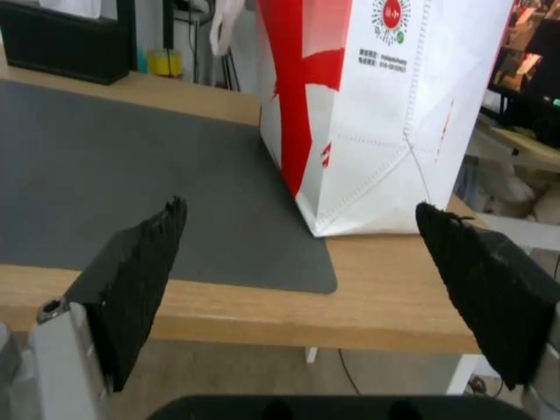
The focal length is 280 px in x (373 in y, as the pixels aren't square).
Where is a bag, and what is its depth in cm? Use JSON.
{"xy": [373, 128], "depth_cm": 33.1}
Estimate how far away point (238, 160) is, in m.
0.512
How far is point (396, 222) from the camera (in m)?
0.400
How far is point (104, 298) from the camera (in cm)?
7.4
